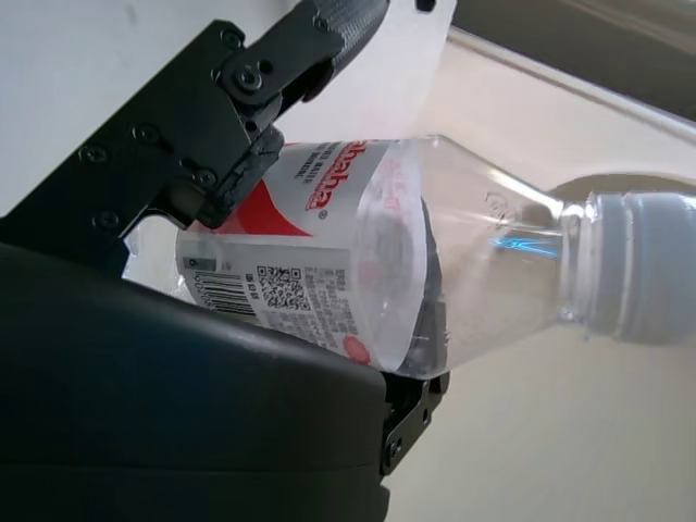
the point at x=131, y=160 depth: 7 cm
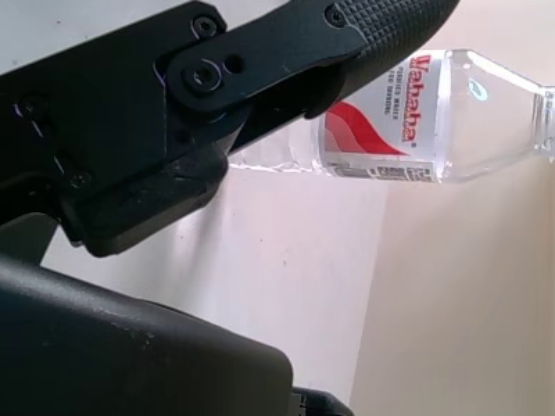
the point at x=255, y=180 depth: 34 cm
